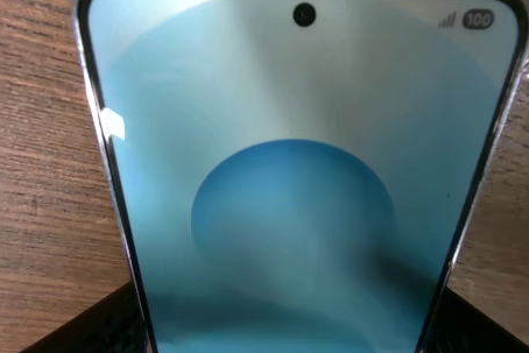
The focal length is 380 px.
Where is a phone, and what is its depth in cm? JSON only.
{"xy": [300, 92], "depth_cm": 6.2}
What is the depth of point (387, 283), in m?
0.08
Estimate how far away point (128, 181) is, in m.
0.07
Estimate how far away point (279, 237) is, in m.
0.07
